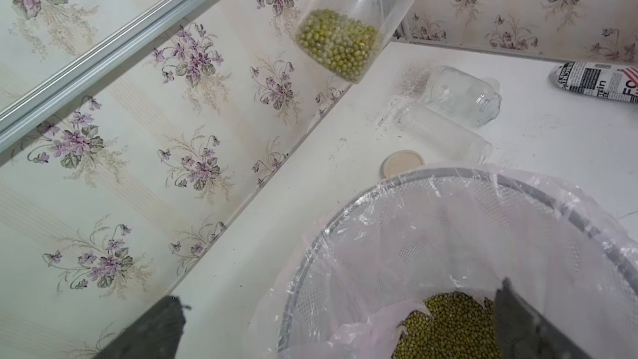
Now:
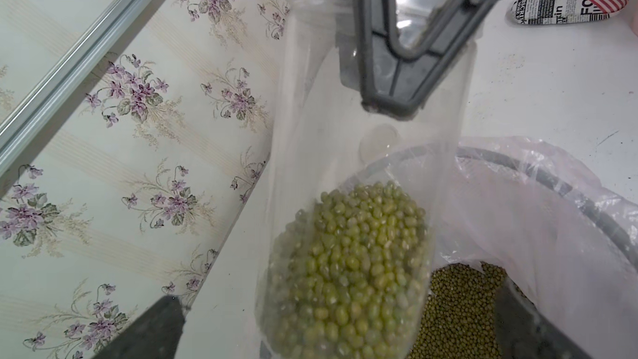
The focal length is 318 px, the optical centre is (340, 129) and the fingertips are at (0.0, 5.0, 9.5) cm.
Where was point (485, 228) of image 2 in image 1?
[505, 257]
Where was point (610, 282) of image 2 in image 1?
[621, 323]
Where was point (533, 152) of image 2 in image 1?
[570, 193]
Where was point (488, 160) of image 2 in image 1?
[526, 192]
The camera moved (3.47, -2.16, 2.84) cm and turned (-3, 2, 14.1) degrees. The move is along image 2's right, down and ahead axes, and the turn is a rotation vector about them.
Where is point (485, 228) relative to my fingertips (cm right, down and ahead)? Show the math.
Same point in image 1: (505, 257)
Lens distortion: small
Corrected for the turn = (505, 257) rotated by (3, -2, -14.1) degrees = (512, 195)
Shift in y = 195 - 228 = -33 px
Pixels from centre = 195 - 129 = 66 px
Depth = (focal length * move down - pixels from centre * move ahead) / shift = (318 * (-2.16) - 66 * 2.84) / (-33) = (-686.88 - 187.44) / (-33) = -874.32 / (-33) = 26.5 cm
Right of the camera ≈ 12.2 cm
Down from the camera ≈ 7.8 cm
Offset = (right, down, depth) - fingertips = (12.2, 7.8, 26.5) - (0.0, 5.0, 9.5) = (12.2, 2.8, 17.0) cm
Between the fingers? no
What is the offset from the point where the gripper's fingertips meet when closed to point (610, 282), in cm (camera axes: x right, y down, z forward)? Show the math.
Same point in image 1: (621, 323)
Lens distortion: small
Corrected for the turn = (621, 323) rotated by (3, -2, -14.1) degrees = (630, 227)
Shift in y = 227 - 282 = -55 px
Pixels from centre = 227 - 129 = 98 px
Depth = (focal length * move down - pixels from centre * move ahead) / shift = (318 * (-2.16) - 98 * 2.84) / (-55) = (-686.88 - 278.32) / (-55) = -965.2 / (-55) = 17.5 cm
Right of the camera ≈ 15.0 cm
Down from the camera ≈ 7.9 cm
Offset = (right, down, depth) - fingertips = (15.0, 7.9, 17.5) - (0.0, 5.0, 9.5) = (15.0, 2.9, 8.0) cm
Between the fingers? no
